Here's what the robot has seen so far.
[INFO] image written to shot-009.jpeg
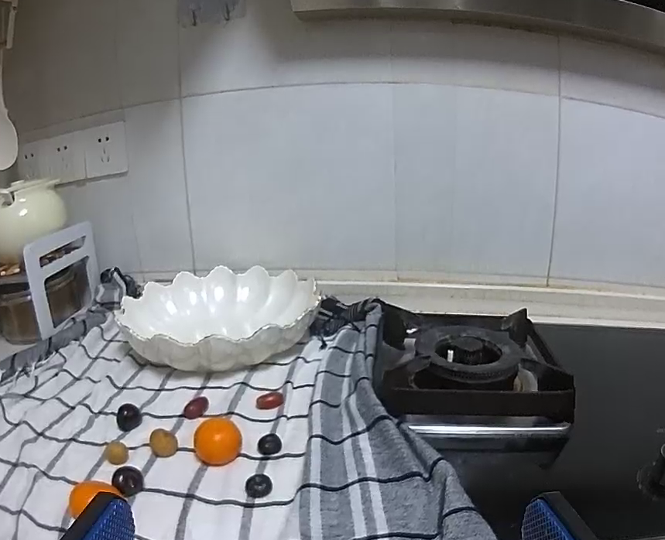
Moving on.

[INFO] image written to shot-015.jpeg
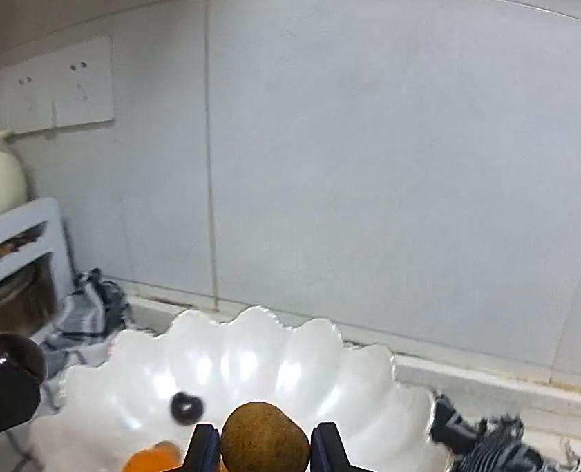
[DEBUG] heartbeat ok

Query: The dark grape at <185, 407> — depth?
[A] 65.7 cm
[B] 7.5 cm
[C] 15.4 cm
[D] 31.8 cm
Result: [D]
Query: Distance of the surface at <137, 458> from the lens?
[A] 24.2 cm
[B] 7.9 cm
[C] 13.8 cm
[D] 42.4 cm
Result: [A]
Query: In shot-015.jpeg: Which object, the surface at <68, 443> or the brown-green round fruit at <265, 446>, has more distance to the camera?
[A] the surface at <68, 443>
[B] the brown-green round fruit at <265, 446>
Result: [A]
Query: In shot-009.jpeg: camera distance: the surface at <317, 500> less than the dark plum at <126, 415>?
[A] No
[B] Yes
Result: [B]
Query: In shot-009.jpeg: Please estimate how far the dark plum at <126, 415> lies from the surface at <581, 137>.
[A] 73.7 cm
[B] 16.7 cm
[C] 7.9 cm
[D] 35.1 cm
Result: [A]
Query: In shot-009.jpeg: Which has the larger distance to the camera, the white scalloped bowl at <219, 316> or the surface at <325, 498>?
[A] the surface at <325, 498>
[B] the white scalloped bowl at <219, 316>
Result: [B]
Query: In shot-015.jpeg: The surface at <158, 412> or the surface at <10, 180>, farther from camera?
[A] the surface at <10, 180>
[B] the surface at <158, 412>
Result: [A]
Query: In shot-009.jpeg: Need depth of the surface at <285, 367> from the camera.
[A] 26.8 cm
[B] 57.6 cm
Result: [B]
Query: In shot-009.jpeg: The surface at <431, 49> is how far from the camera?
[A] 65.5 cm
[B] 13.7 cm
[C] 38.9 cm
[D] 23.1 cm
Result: [A]
